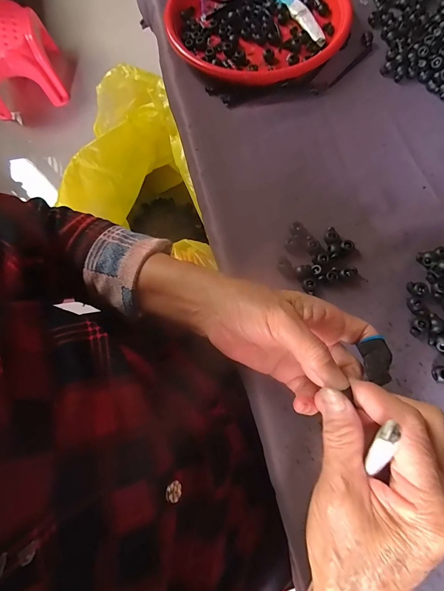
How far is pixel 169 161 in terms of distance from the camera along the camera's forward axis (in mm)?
640

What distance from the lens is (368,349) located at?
0.770 ft

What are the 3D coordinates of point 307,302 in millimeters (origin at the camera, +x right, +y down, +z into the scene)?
(64, 4, 234)

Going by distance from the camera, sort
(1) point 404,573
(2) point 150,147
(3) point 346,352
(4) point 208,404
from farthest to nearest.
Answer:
1. (2) point 150,147
2. (4) point 208,404
3. (3) point 346,352
4. (1) point 404,573

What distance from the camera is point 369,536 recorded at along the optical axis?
163mm

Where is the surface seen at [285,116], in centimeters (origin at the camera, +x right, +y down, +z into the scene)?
(8.2, -23.2, 39.0)

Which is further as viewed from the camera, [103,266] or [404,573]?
[103,266]

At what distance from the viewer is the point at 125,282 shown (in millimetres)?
279

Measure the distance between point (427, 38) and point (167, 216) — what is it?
605 millimetres

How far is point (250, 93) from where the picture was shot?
1.352 ft

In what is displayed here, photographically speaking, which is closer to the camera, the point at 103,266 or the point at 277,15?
the point at 103,266

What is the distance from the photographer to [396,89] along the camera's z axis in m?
0.408

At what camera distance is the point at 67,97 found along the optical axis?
110.6cm

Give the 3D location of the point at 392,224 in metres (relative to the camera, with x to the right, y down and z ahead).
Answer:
(0.194, -0.082, 0.349)

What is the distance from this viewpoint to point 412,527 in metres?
0.156

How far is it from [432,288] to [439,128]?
0.227m

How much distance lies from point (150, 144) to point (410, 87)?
0.427m

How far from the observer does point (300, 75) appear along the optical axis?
0.407 metres

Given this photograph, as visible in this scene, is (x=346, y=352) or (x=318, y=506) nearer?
(x=318, y=506)

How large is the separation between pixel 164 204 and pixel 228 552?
693 mm

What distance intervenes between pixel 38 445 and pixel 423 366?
32.2 centimetres

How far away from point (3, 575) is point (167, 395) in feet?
0.459

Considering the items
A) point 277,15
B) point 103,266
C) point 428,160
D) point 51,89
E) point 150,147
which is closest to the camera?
point 103,266
